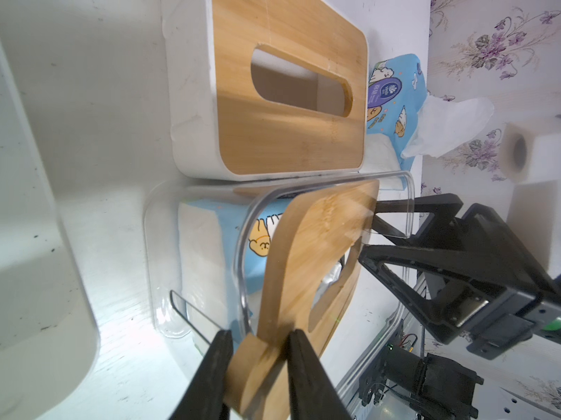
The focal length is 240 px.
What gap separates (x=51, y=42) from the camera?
0.109m

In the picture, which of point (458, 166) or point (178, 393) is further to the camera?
point (458, 166)

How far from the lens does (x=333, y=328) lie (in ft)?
0.618

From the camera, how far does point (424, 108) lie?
1.079ft

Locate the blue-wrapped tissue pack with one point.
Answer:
(259, 236)

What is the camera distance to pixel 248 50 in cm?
13.0

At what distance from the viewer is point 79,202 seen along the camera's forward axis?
12.4 centimetres

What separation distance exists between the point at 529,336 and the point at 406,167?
0.660 ft

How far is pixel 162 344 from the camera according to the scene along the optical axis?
0.554 ft

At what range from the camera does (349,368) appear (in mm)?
416

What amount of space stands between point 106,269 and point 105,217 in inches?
1.20

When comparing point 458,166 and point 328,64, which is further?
point 458,166

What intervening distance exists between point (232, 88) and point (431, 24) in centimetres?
72.9

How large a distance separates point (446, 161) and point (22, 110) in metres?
0.793

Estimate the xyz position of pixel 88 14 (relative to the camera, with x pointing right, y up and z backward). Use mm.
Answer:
(-105, 100, -118)

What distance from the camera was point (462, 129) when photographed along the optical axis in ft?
0.933

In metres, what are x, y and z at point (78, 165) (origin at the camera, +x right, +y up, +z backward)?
(-0.112, 0.023, -0.122)

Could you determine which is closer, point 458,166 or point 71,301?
point 71,301
